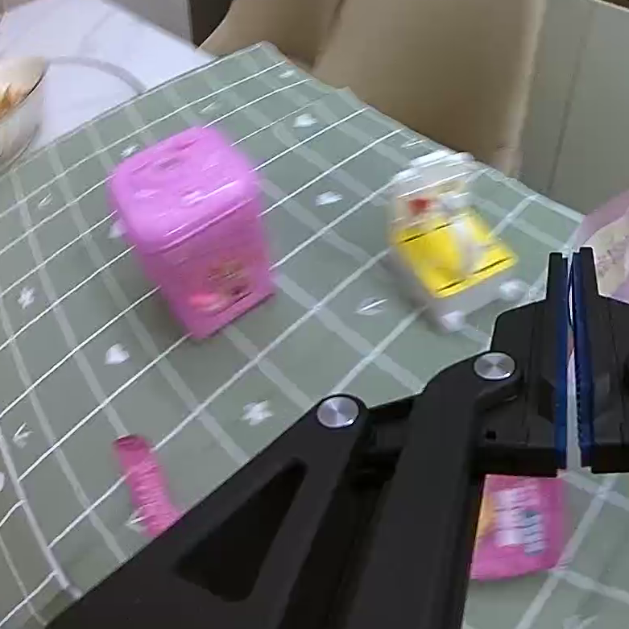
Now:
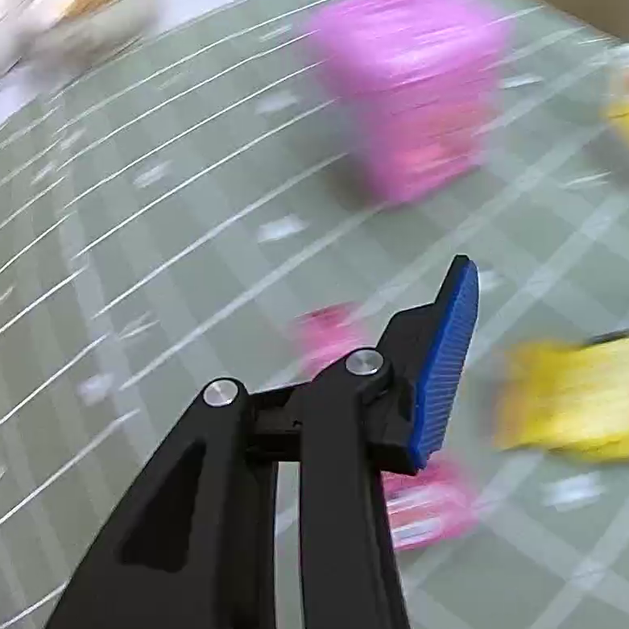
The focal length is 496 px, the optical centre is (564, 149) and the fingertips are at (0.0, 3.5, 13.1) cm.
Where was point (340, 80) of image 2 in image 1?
[132, 234]
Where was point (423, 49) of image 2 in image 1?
[188, 209]
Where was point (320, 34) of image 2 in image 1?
[116, 189]
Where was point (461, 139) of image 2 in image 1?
[238, 281]
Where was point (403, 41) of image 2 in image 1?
[174, 201]
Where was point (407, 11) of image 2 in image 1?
[180, 168]
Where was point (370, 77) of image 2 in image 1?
[143, 240]
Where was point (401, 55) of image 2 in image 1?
[171, 215]
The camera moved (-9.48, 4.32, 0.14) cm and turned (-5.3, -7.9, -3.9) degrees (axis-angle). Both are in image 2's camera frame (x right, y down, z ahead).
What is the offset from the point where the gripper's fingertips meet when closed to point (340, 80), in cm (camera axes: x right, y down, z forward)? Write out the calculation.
Same point in image 1: (132, 234)
Lens distortion: too large to triangulate
Depth ≈ 19.9 cm
Right of the camera ≈ -9.8 cm
Down from the camera ≈ -3.0 cm
From the fingertips = (right, down, depth) - fingertips = (-9.8, -3.0, 19.9) - (0.0, 3.5, 13.1) = (-9.8, -6.5, 6.8) cm
If I closed now, would that point be between the fingertips? no
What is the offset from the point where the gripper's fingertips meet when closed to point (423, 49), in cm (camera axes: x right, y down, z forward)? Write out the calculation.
Same point in image 1: (188, 209)
Lens distortion: too large to triangulate
Depth ≈ 19.9 cm
Right of the camera ≈ -5.9 cm
Down from the camera ≈ -4.2 cm
From the fingertips = (right, down, depth) - fingertips = (-5.9, -4.2, 19.9) - (0.0, 3.5, 13.1) = (-5.9, -7.7, 6.8) cm
If I closed now, would that point be between the fingertips? no
